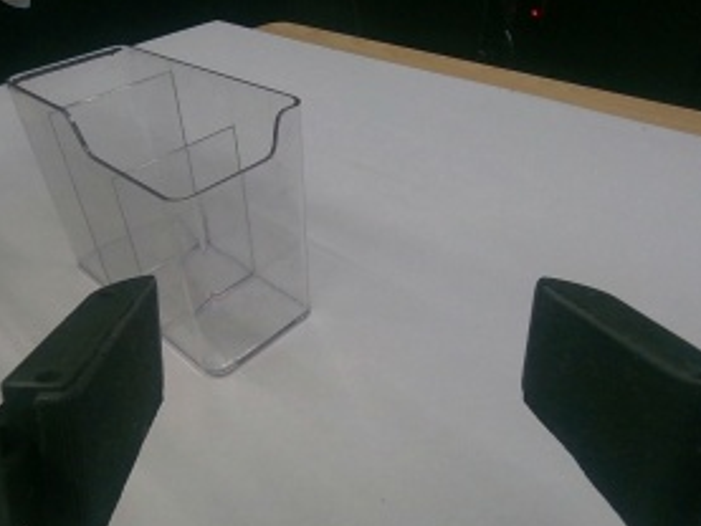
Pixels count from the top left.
How far apart are the spot at pixel (x=626, y=67) and the spot at pixel (x=254, y=246) in real space, point to point? Give it in centimetres. A rough figure will do. Answer in JSON.
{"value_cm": 206}
What's the straight distance from the spot at pixel (x=454, y=421) over to the spot at pixel (x=542, y=522)? Give it in centimetres. A rough figure will do. Answer in JSON.
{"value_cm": 4}
closest to cam between the spot at pixel (x=542, y=522) and the spot at pixel (x=628, y=373)? Answer in JSON.
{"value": "spot at pixel (x=628, y=373)"}
farther from camera: the spot at pixel (x=454, y=421) than the spot at pixel (x=489, y=195)? Answer in JSON.
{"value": false}
How far back from the lens is the spot at pixel (x=560, y=330)? Give it in centimetres. A rough figure will do. Answer in JSON.
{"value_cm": 9}
Please compute the straight-line distance between the spot at pixel (x=489, y=195) and the spot at pixel (x=628, y=373). Give it in centimetres. A rough figure will do. Answer in JSON.
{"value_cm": 27}
